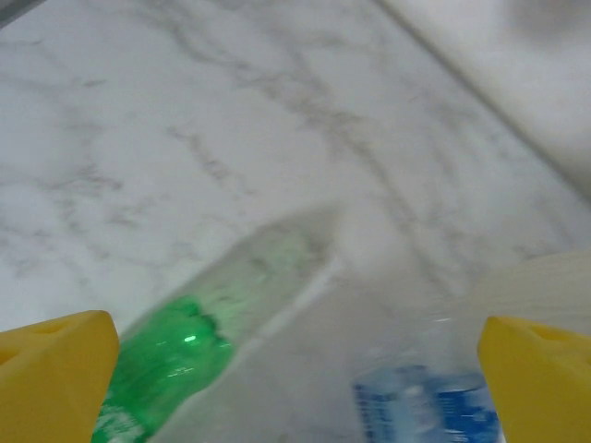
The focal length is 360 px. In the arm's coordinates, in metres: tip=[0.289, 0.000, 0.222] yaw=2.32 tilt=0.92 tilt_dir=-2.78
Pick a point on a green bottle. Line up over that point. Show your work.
Green bottle: pixel (158, 370)
Spot straight below the gripper: (188, 332)
Error right in the picture ≈ -0.017 m
Error up in the picture ≈ -0.023 m
Picture right, in the arm's axes = (cos(yaw), sin(yaw)) = (cos(2.32), sin(2.32)) = (-0.681, 0.732)
Picture up, in the arm's axes = (-sin(yaw), cos(yaw)) = (-0.732, -0.681)
Move = error right × picture right + error up × picture up = -0.017 × (-0.681, 0.732) + (-0.023) × (-0.732, -0.681) = (0.028, 0.003) m
New position = tip + move = (0.289, 0.000) + (0.028, 0.003) = (0.317, 0.003) m
Distance to move = √(0.028² + 0.003²) = 0.028 m
Already lined up (within 0.02 m)? 0.028 ≥ 0.02, so no
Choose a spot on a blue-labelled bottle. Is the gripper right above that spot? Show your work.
Blue-labelled bottle: pixel (434, 406)
Spot straight below the gripper: (188, 332)
Error right in the picture ≈ 0.195 m
Error up in the picture ≈ -0.054 m
Picture right, in the arm's axes = (cos(yaw), sin(yaw)) = (cos(2.32), sin(2.32)) = (-0.681, 0.732)
Picture up, in the arm's axes = (-sin(yaw), cos(yaw)) = (-0.732, -0.681)
Move = error right × picture right + error up × picture up = 0.195 × (-0.681, 0.732) + (-0.054) × (-0.732, -0.681) = (-0.093, 0.180) m
New position = tip + move = (0.289, 0.000) + (-0.093, 0.180) = (0.196, 0.180) m
Distance to move = √((-0.093)² + 0.180²) = 0.203 m
Lined up (within 0.02 m)? 0.203 ≥ 0.02, so no
